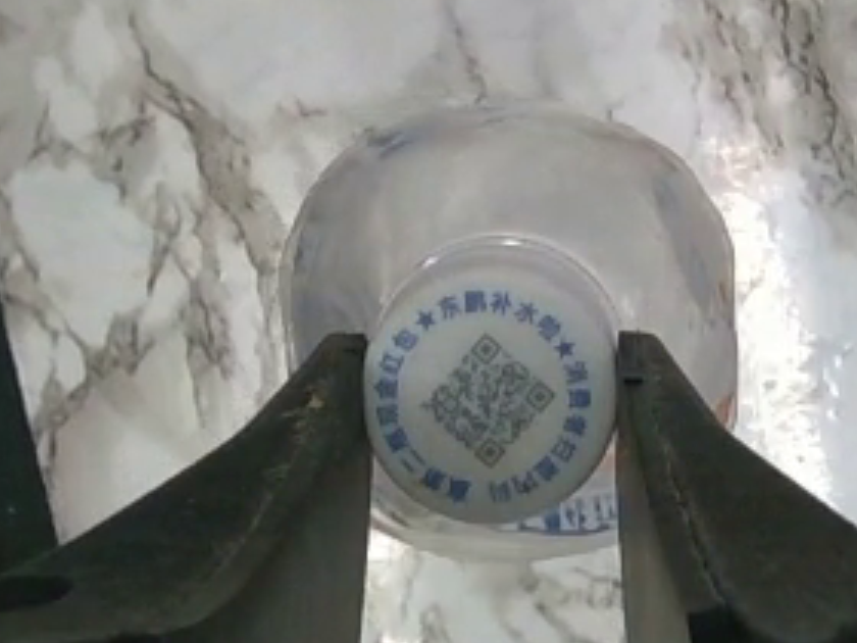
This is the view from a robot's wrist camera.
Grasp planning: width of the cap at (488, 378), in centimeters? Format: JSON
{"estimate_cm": 2.8}

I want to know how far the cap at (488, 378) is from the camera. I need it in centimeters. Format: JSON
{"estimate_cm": 13.2}

